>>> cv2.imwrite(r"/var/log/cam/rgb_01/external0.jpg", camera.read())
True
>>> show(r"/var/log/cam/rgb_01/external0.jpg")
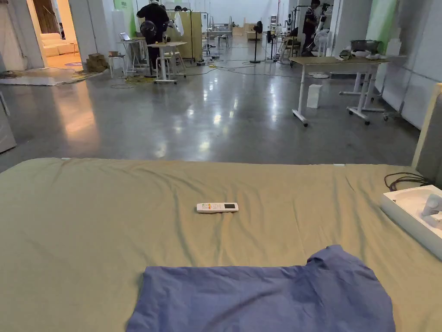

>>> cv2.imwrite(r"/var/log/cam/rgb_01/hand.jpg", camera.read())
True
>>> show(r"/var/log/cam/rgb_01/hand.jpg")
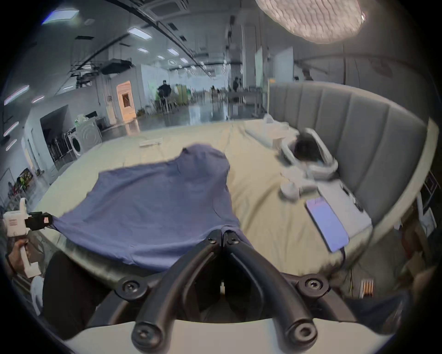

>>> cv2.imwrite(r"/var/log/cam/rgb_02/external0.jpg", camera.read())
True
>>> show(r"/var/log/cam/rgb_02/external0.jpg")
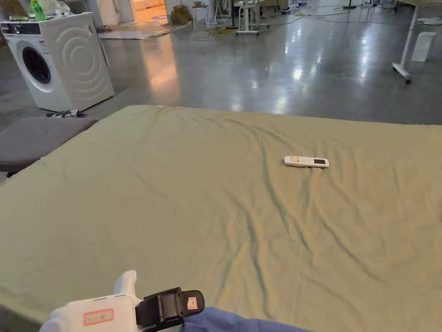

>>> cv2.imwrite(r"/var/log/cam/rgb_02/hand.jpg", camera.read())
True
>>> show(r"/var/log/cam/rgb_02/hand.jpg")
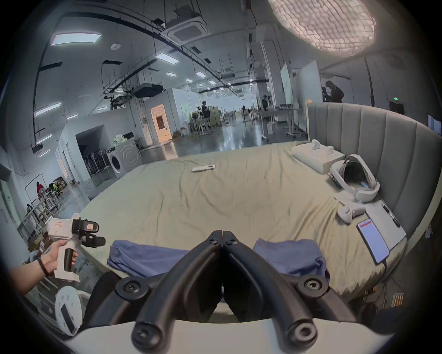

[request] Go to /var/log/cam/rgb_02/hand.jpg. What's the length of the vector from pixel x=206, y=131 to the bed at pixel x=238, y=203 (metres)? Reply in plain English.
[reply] About 6.16 metres apart.
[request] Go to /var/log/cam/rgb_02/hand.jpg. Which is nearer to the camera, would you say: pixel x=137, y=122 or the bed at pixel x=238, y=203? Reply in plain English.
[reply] Pretty sure it's the bed at pixel x=238, y=203.
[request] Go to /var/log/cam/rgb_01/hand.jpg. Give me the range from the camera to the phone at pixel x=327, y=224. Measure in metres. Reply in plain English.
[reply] I'd estimate 0.25 metres.
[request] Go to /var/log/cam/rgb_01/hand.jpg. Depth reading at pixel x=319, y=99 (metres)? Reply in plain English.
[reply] 0.41 metres from the camera.
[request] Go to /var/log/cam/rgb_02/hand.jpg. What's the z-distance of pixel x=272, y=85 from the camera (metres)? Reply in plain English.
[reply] Around 4.56 metres.
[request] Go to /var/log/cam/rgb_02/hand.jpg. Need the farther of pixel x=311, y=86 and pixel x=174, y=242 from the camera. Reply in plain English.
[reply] Pixel x=311, y=86, it's more distant.
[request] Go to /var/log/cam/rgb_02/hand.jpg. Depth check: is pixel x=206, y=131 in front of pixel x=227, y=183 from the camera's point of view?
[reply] no
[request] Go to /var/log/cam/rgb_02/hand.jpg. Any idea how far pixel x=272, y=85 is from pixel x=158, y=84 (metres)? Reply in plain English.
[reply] About 6.14 metres, straight-line.
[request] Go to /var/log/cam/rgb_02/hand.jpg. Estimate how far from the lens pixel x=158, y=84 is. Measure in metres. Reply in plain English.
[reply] Depth: 5.72 metres.
